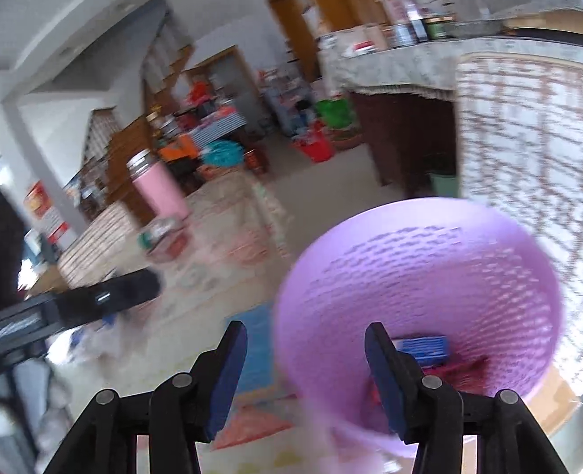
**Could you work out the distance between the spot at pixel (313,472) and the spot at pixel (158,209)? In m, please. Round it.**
0.59 m

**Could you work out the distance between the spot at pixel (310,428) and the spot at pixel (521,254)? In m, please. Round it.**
0.21 m

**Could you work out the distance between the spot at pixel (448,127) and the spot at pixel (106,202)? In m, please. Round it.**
4.38 m

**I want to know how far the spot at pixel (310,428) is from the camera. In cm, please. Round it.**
15 cm

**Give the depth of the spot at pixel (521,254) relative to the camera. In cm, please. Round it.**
17 cm

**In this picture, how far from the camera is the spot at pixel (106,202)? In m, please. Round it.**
3.53 m

